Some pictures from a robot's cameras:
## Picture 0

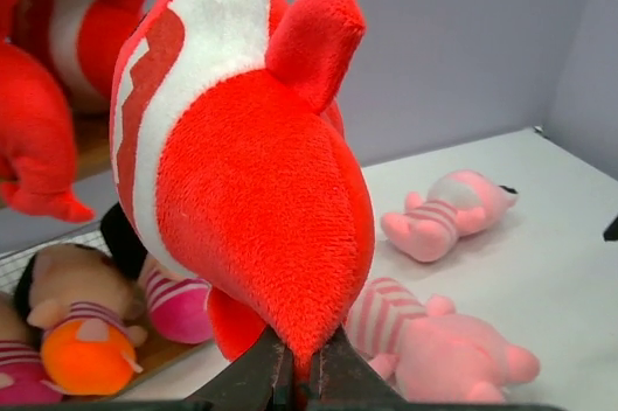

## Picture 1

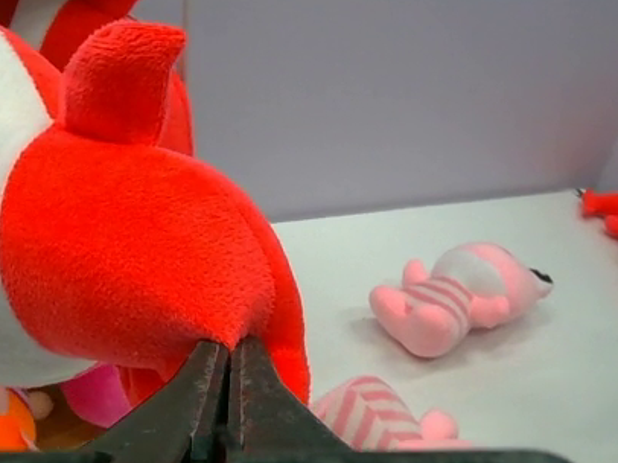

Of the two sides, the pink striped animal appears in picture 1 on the right.
